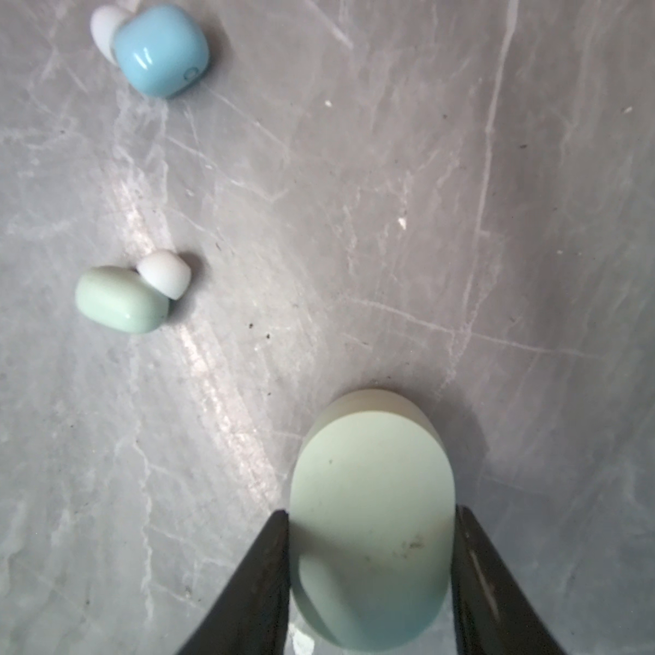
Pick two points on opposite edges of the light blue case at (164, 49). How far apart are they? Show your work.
True span ≈ 2.1 cm
Edges: (125, 75), (198, 27)
Apparent span = √((198 - 125)² + (75 - 27)²) = 87 px
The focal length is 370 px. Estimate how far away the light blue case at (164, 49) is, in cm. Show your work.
Depth = focal length · true span / apparent span = 370 · 2.1 / 87 = 8.9 cm
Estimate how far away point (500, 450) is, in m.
0.113
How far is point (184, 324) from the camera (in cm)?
10.6
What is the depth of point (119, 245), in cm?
10.3
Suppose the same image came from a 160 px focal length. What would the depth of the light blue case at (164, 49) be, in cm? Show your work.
Depth = focal length · true span / apparent span = 160 · 2.1 / 87 = 3.9 cm
